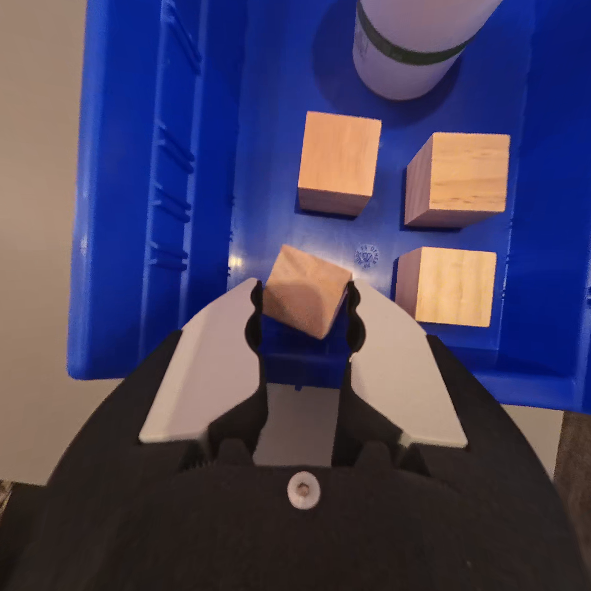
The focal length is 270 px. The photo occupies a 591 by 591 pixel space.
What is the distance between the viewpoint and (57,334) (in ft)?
0.630

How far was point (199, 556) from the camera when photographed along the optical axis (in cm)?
4.1

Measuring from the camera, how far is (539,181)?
0.513 feet

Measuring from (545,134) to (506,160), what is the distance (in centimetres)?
4.9

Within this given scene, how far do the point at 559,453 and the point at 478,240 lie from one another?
1.197 m

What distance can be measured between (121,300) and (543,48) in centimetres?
26.8

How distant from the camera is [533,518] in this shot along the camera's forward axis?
0.047 meters

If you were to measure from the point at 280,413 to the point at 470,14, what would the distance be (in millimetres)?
230

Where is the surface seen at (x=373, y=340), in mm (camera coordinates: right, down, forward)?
(26, 15, 88)

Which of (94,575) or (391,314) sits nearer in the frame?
(94,575)

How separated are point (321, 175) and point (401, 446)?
0.415 feet

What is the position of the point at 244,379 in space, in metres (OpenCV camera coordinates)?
(-0.014, 0.023, 0.075)

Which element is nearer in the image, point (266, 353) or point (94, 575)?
point (94, 575)

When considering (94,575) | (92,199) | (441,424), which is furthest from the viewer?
(92,199)

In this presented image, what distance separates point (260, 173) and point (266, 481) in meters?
0.176

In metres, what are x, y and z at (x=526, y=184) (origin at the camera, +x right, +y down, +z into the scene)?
(0.143, -0.068, 0.165)

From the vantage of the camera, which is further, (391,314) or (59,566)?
(391,314)

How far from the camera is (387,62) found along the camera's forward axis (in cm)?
15.1

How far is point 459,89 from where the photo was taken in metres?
0.175

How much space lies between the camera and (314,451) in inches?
7.21

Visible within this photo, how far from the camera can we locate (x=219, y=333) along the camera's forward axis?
3.63 inches

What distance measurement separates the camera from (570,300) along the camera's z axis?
132 millimetres

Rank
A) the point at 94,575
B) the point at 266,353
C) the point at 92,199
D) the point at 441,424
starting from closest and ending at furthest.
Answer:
the point at 94,575, the point at 441,424, the point at 92,199, the point at 266,353
